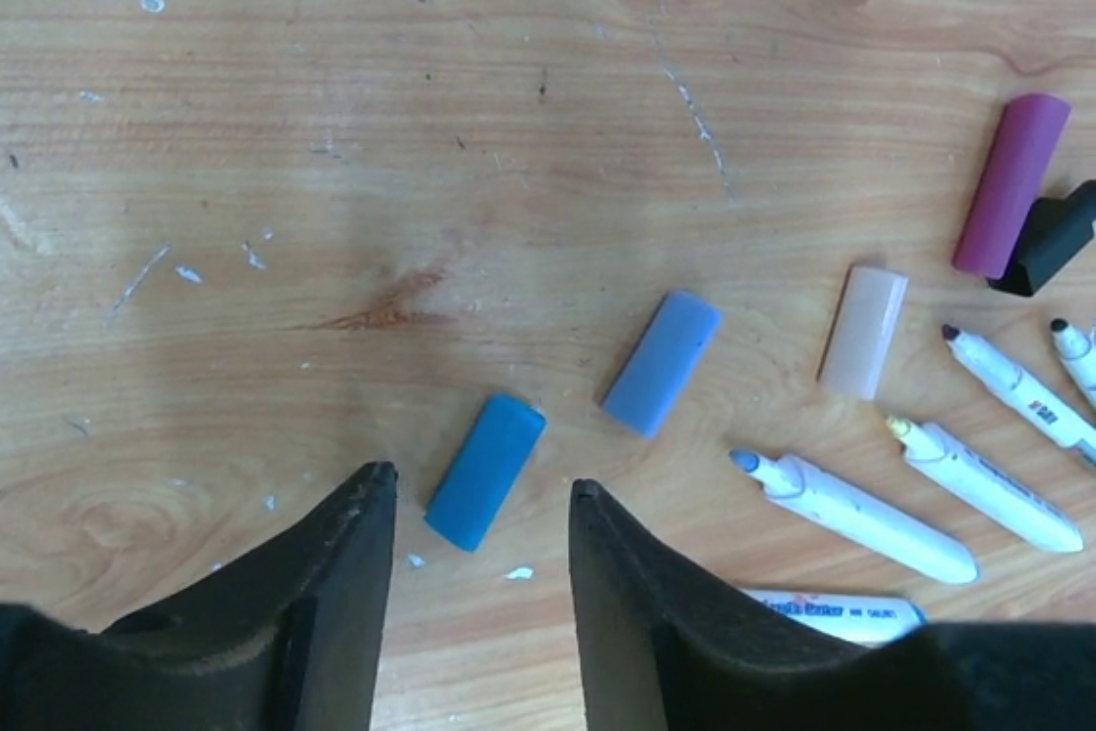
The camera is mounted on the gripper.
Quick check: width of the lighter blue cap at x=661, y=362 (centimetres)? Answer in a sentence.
To fit around the lighter blue cap at x=661, y=362, the fingers should spread 1.3 cm.

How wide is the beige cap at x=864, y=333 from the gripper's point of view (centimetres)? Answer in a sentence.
Width-wise, the beige cap at x=864, y=333 comes in at 1.3 cm.

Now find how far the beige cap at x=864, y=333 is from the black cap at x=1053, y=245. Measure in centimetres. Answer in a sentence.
The vector from the black cap at x=1053, y=245 to the beige cap at x=864, y=333 has a length of 5.8 cm.

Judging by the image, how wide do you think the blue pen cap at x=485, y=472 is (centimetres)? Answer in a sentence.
The blue pen cap at x=485, y=472 measures 1.3 cm across.

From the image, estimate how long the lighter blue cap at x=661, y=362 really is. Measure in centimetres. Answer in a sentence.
The physical length of the lighter blue cap at x=661, y=362 comes to roughly 3.0 cm.

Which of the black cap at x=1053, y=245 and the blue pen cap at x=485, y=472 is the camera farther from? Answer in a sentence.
Between the black cap at x=1053, y=245 and the blue pen cap at x=485, y=472, the object deeper in the scene is the black cap.

